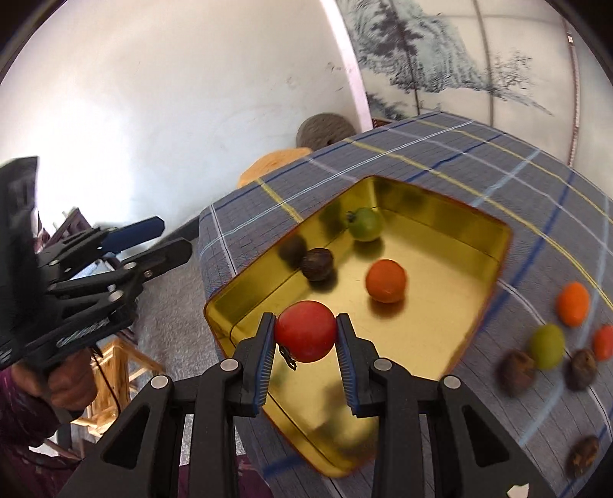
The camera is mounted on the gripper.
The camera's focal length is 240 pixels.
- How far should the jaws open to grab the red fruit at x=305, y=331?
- approximately 0.030m
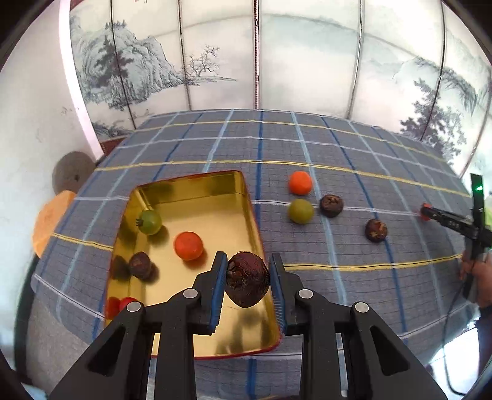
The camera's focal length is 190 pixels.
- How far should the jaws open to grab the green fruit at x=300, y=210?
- approximately 0.037m
